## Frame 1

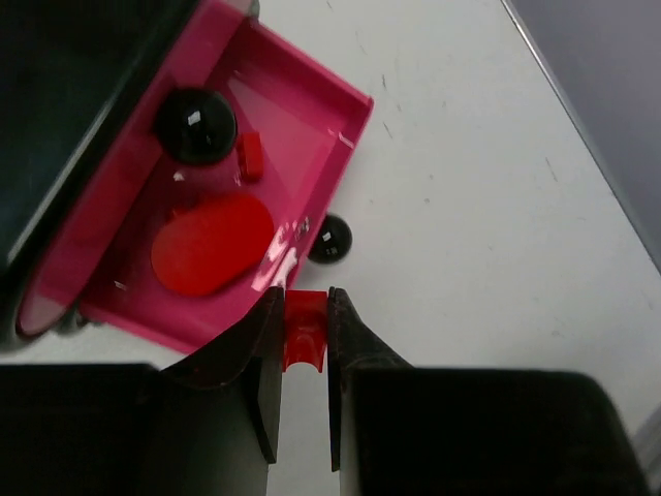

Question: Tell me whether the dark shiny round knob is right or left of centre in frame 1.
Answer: left

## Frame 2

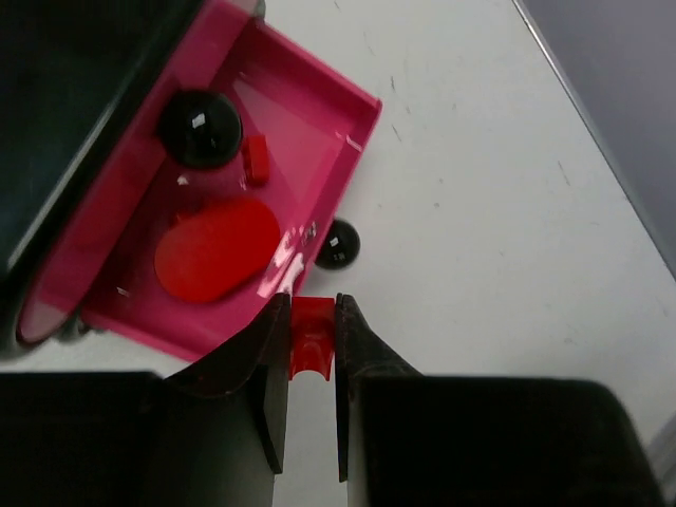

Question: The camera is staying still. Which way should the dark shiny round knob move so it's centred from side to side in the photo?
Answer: right

